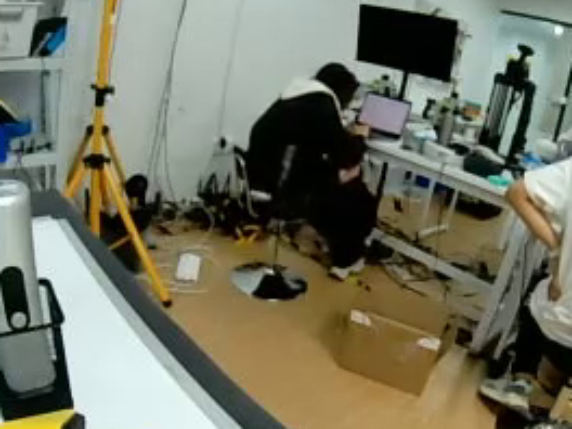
In camera coordinates, the probe @ (x=3, y=263) has a depth of 29 centimetres.
Pixel (x=508, y=401) is at a depth of 146 centimetres.
The direct distance between pixel (x=144, y=16) and the probe @ (x=3, y=263) works out to 254 centimetres.
Measured in 3D, the distance from pixel (x=375, y=215) to pixel (x=133, y=141) is 152 centimetres.
The segment joining pixel (x=508, y=401) and pixel (x=427, y=89) has a length of 328 centimetres.
Of pixel (x=375, y=215) and pixel (x=133, y=141), the more distant from the viewpoint is pixel (x=133, y=141).
Pixel (x=427, y=89) is farther from the camera than pixel (x=144, y=16) by 164 centimetres.
The z-distance from the camera to pixel (x=310, y=96) is 187 centimetres.
